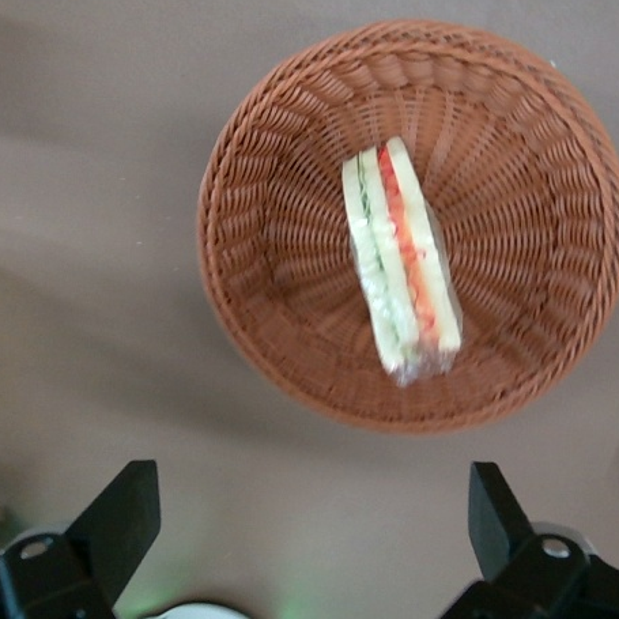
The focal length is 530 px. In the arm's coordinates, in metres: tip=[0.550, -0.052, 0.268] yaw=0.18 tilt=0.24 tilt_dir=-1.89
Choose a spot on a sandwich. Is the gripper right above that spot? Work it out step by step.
Sandwich: at (397, 272)
Going straight down, the gripper lands at: (367, 283)
Error right in the image ≈ 0.019 m
Error up in the image ≈ 0.008 m
Image right, in the arm's axes = (cos(yaw), sin(yaw)) = (cos(0.18), sin(0.18)) = (0.984, 0.179)
Image up, in the arm's axes = (-sin(yaw), cos(yaw)) = (-0.179, 0.984)
Move = error right · image right + error up · image up = 0.019 · (0.984, 0.179) + 0.008 · (-0.179, 0.984) = (0.017, 0.011) m
Goal = tip + move = (0.550, -0.052) + (0.017, 0.011) = (0.567, -0.041) m
Distance to move = √(0.017² + 0.011²) = 0.02025 m
Lined up (within 0.02 m)? 0.02025 ≥ 0.02, so no
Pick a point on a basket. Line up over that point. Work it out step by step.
Basket: at (265, 238)
Going straight down, the gripper lands at: (367, 283)
Error right in the image ≈ -0.088 m
Error up in the image ≈ 0.002 m
Image right, in the arm's axes = (cos(yaw), sin(yaw)) = (cos(0.18), sin(0.18)) = (0.984, 0.179)
Image up, in the arm's axes = (-sin(yaw), cos(yaw)) = (-0.179, 0.984)
Move = error right · image right + error up · image up = -0.088 · (0.984, 0.179) + 0.002 · (-0.179, 0.984) = (-0.087, -0.014) m
Goal = tip + move = (0.550, -0.052) + (-0.087, -0.014) = (0.463, -0.066) m
Distance to move = √((-0.087)² + (-0.014)²) = 0.088 m
Lined up before the move (within 0.02 m)? 0.088 ≥ 0.02, so no
